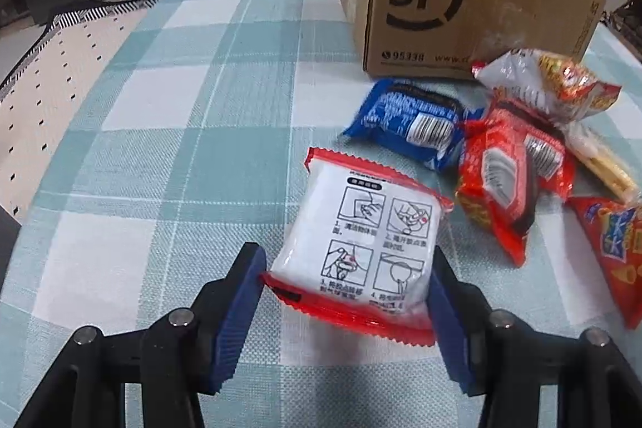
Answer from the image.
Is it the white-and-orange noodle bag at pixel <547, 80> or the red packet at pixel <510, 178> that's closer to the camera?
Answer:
red packet
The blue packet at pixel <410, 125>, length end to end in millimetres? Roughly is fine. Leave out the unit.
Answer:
76
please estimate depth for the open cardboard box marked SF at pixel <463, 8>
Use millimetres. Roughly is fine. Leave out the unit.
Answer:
249
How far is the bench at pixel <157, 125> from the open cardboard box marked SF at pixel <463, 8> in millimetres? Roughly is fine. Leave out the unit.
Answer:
272
